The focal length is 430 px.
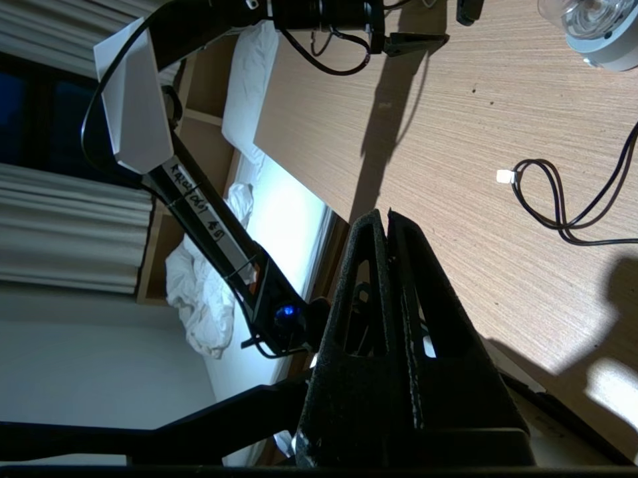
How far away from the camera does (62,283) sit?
237.0 centimetres

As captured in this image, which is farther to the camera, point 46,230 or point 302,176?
point 46,230

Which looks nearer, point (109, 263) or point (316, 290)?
point (316, 290)

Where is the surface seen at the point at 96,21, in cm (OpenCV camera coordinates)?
(-98.9, -97.3, 199.4)

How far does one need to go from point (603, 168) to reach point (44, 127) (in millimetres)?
2565

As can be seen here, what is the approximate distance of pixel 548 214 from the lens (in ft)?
1.15

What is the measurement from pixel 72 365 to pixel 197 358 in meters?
0.57

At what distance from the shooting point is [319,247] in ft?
4.68

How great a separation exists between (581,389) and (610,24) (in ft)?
0.85

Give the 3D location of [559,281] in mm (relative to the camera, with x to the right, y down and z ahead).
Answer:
(194, 34, 332)

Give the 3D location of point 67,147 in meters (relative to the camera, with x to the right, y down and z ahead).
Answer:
(-1.301, -0.474, 2.327)

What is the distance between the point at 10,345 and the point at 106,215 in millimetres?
728

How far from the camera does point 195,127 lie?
2.32m

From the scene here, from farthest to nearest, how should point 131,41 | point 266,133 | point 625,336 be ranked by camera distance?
point 266,133, point 131,41, point 625,336

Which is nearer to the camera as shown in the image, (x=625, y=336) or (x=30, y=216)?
(x=625, y=336)

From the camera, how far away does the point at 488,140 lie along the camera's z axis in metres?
0.43

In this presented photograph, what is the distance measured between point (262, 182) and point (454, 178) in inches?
63.83

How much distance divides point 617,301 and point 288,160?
2.476ft

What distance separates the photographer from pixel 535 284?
35.1cm

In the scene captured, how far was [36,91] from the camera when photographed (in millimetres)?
2199

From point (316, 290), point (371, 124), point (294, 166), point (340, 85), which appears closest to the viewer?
point (371, 124)

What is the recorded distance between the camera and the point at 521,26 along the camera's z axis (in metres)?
0.41

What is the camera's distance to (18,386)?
189.4 cm
